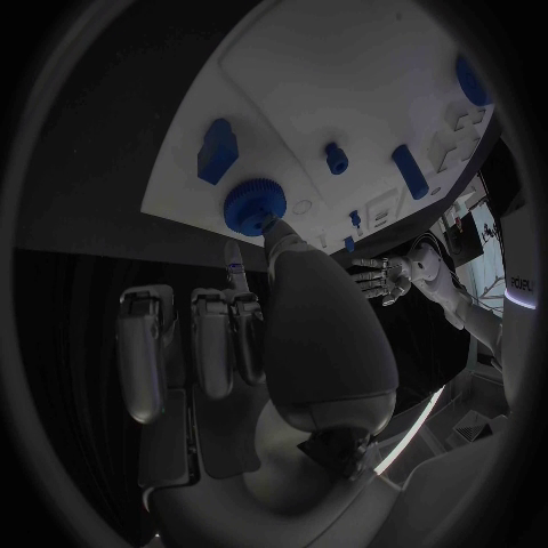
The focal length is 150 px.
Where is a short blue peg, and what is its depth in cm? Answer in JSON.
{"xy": [335, 158], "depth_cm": 8.2}
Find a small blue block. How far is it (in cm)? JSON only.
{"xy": [216, 150], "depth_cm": 6.0}
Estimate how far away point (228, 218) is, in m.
0.129
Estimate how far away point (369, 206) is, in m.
0.189
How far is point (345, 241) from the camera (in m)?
0.308
